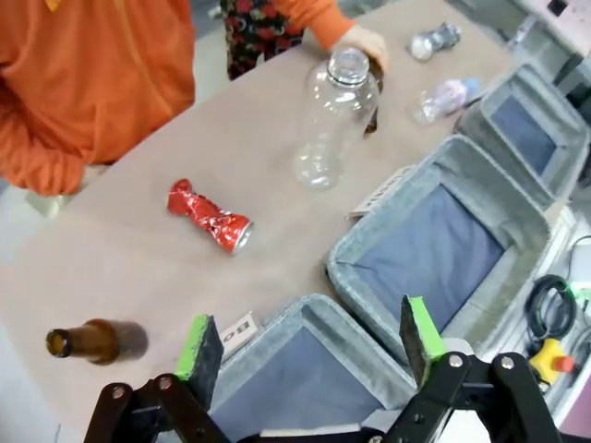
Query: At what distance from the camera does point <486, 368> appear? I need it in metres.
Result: 0.090 metres
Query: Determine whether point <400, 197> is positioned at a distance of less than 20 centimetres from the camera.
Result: no
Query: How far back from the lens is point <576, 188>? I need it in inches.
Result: 56.8 inches
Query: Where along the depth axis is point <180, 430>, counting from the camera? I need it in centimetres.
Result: 7.5 centimetres
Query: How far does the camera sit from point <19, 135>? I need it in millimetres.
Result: 380 millimetres
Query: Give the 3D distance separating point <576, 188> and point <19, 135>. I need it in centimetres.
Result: 231.8 centimetres
